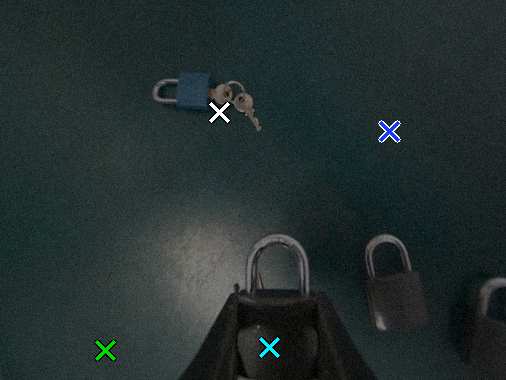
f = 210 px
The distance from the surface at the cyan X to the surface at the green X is 6.4in.
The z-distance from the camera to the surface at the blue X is 5.4in.
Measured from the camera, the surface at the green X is 7.0in away.
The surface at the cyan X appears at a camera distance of 3.0in.
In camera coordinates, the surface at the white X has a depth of 6.6in.
